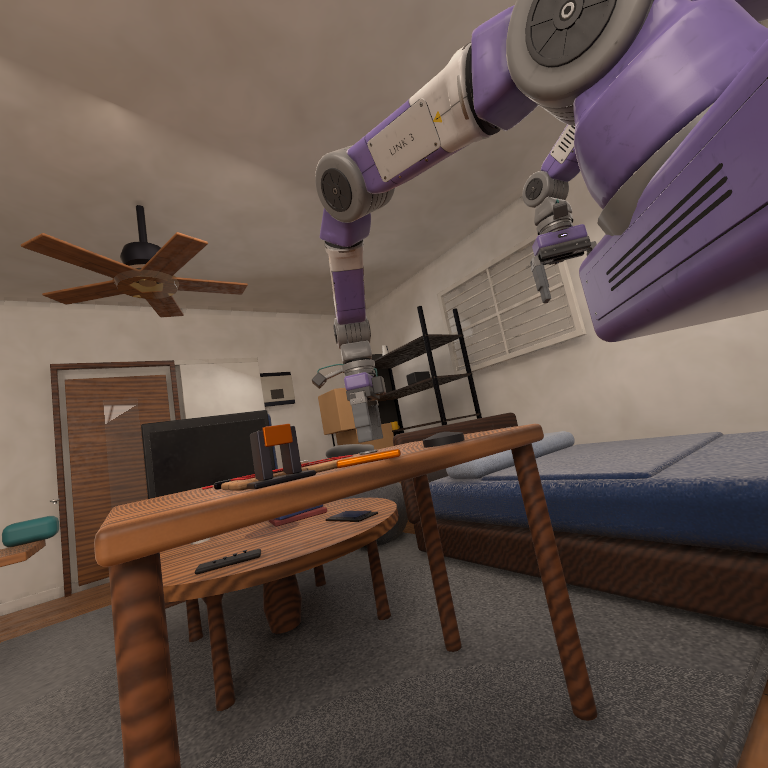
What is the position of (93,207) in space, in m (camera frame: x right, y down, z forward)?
(-1.969, -1.196, 2.480)

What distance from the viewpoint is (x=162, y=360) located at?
4.00 m

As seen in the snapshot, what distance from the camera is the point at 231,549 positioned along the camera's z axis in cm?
154.5

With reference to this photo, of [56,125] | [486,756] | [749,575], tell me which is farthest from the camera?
[56,125]

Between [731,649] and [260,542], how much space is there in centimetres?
162.9

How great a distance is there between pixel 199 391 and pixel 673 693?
13.867 feet

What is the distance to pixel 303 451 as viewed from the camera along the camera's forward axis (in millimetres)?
4675

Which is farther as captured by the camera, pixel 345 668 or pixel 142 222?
pixel 142 222

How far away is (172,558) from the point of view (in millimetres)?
1589

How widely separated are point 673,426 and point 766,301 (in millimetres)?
2780

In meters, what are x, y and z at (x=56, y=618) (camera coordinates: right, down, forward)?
(-2.325, 1.665, 2.598)

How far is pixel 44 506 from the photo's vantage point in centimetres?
322.9

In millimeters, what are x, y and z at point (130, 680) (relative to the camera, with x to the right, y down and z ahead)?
(-320, 375, 462)

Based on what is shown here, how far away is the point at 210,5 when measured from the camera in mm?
1520

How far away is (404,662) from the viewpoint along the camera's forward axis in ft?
4.27

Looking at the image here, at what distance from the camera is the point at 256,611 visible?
1.99 meters

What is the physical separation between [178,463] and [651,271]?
117.07 inches

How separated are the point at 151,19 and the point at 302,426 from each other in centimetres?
382.5

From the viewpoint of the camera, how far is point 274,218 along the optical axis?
2.96 metres

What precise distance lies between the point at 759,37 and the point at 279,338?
488.7 cm

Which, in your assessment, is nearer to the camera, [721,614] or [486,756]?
[486,756]

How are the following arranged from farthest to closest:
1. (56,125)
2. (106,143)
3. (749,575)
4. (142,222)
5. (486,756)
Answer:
1. (142,222)
2. (106,143)
3. (56,125)
4. (749,575)
5. (486,756)

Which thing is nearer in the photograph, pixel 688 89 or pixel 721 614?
pixel 688 89
